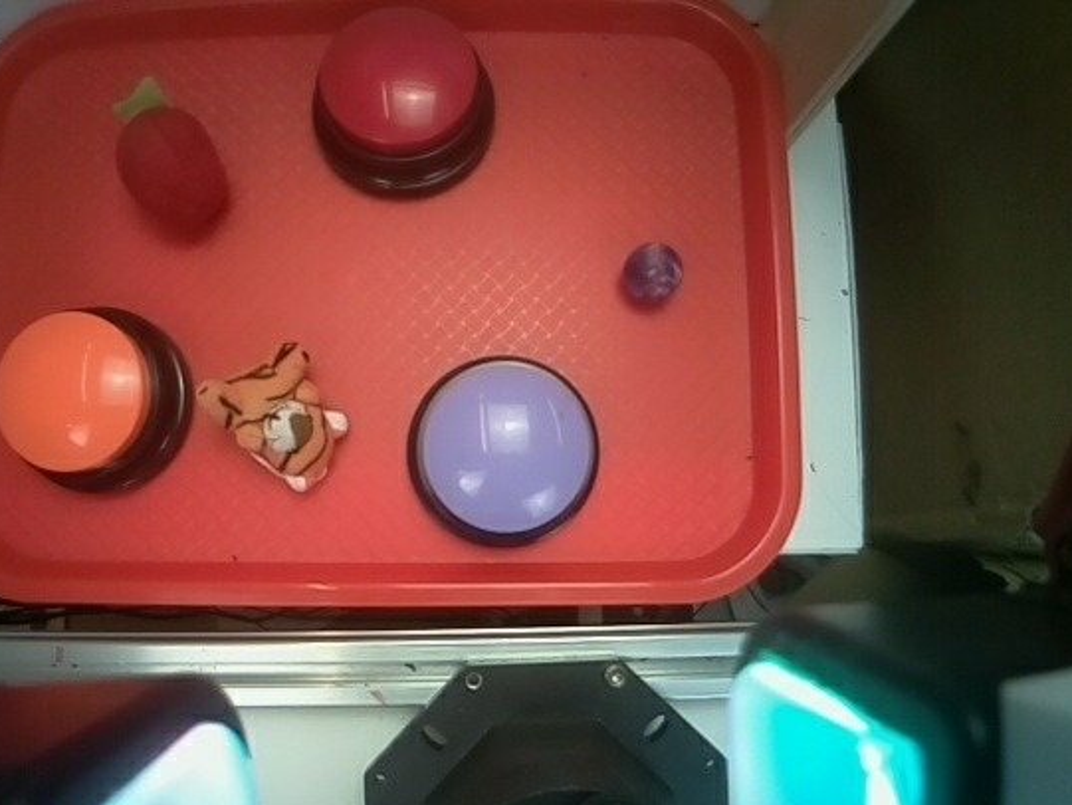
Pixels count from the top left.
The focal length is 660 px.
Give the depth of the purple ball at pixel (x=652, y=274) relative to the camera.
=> Estimated at 29.4 cm.
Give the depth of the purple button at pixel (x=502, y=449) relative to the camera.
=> Estimated at 28.2 cm.
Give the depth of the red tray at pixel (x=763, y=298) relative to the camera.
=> Estimated at 31.2 cm.
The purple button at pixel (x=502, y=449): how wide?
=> About 8.0 cm across.
